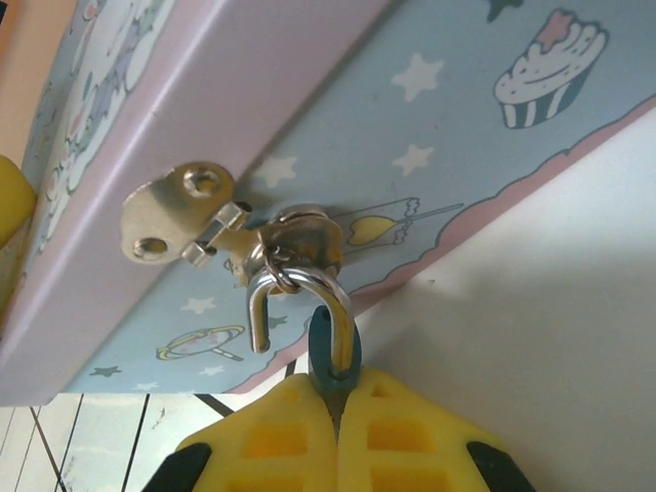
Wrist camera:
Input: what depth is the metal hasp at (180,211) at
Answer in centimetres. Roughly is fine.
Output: ~6 cm
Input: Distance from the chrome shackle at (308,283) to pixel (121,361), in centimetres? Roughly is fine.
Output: ~6 cm
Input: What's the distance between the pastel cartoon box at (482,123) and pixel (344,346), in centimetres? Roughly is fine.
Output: ~5 cm
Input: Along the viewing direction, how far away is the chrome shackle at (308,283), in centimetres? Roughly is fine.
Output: ~7 cm
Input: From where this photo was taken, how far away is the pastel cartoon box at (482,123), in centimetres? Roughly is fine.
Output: ~7 cm
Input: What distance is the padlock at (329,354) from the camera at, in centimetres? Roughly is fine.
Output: ~9 cm
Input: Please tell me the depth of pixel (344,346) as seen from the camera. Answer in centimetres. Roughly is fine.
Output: ~8 cm
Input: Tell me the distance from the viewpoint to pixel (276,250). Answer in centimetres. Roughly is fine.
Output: ~7 cm
